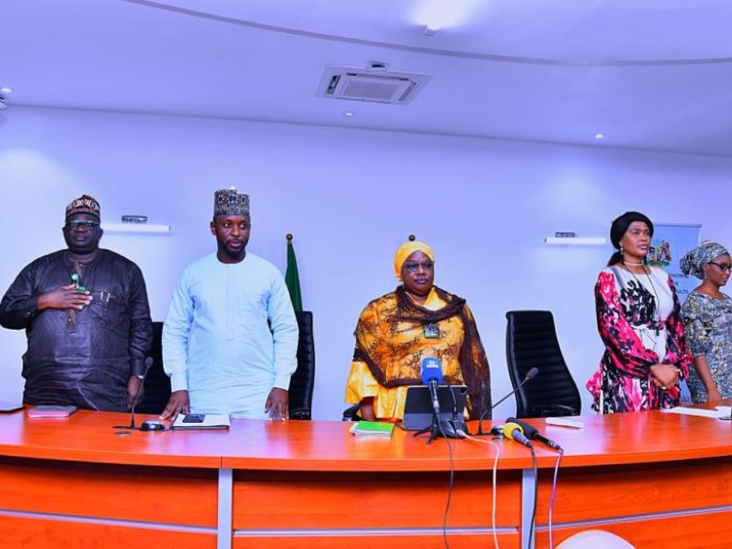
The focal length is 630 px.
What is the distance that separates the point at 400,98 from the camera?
429 cm

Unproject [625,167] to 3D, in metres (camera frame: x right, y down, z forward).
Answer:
(2.35, -0.97, 5.71)

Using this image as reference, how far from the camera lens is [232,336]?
263cm

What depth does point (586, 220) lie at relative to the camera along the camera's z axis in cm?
559

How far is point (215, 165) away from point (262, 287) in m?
2.46

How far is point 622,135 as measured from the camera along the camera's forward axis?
5.23 meters

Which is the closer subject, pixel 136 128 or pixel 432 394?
pixel 432 394

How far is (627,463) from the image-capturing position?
1868 millimetres

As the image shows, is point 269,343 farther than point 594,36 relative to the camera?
No

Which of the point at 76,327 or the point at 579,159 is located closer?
the point at 76,327

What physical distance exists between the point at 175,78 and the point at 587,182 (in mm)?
3586

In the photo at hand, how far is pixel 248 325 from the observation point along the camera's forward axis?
8.72 feet

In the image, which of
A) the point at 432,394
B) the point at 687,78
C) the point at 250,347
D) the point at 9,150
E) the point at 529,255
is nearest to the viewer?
the point at 432,394

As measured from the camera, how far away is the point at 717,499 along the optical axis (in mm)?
2070

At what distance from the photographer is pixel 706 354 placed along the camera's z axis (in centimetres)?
384

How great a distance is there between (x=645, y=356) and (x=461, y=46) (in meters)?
1.88

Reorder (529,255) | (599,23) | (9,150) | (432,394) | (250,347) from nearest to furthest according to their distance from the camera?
(432,394) < (250,347) < (599,23) < (9,150) < (529,255)

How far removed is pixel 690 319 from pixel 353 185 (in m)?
2.62

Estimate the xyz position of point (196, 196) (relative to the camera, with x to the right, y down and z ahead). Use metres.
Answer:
(-1.31, -0.60, 4.84)

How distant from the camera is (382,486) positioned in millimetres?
1812

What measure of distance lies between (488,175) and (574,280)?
3.95ft

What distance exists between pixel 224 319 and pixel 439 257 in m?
2.89

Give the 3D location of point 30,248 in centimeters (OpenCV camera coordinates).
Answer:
(-245, -19, 461)
